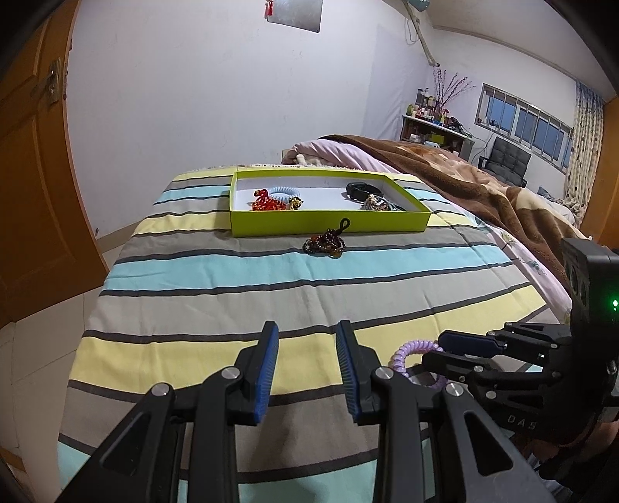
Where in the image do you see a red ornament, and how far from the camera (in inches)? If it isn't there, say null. 265,201, 12.4 inches
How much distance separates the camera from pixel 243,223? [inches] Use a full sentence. The camera is separated from pixel 243,223 by 10.1 inches.
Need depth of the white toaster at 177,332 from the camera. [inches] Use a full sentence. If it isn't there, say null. null
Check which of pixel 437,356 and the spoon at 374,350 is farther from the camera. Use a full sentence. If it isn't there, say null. null
